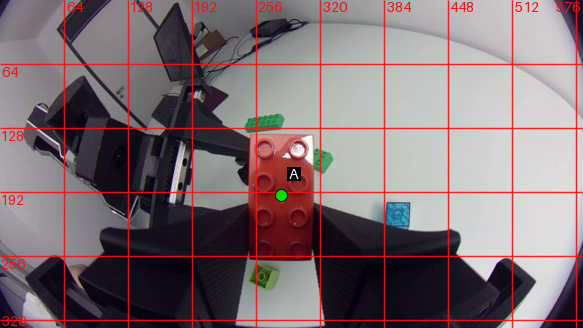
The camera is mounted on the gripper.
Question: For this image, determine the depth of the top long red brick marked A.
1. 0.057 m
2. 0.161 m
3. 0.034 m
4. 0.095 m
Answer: 4

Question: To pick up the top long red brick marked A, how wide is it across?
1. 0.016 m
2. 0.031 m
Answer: 2

